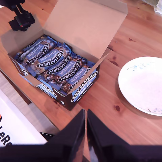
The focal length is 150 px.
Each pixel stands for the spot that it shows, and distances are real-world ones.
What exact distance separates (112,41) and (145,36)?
126 mm

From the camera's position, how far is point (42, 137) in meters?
0.38

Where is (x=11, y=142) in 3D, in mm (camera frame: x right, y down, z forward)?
(-167, 147, 369)

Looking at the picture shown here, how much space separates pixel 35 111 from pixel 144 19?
1016 mm

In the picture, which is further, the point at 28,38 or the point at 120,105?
the point at 28,38

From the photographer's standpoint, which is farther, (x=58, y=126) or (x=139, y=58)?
(x=139, y=58)

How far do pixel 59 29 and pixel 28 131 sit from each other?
0.31 metres

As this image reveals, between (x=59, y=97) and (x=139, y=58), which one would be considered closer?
(x=59, y=97)

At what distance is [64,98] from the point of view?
356 millimetres

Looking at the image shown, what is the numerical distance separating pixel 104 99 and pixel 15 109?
24.8 cm

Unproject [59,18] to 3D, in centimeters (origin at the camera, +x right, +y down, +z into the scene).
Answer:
(-6.9, -19.8, 48.7)

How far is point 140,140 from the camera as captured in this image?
36.9cm

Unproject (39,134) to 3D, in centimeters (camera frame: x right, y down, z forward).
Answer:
(-10.2, 13.2, 38.1)

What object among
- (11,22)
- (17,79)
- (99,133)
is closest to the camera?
(99,133)

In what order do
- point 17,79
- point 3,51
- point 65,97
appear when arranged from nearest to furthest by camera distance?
1. point 65,97
2. point 17,79
3. point 3,51

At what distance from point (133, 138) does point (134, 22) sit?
46.9cm

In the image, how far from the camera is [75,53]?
47.9 cm

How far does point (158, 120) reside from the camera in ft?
1.29

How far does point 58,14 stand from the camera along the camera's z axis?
49.0 centimetres

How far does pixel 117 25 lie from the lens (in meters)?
0.40

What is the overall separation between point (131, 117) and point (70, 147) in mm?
366

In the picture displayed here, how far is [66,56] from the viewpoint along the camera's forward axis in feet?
1.51

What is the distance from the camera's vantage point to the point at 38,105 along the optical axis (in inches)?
17.29
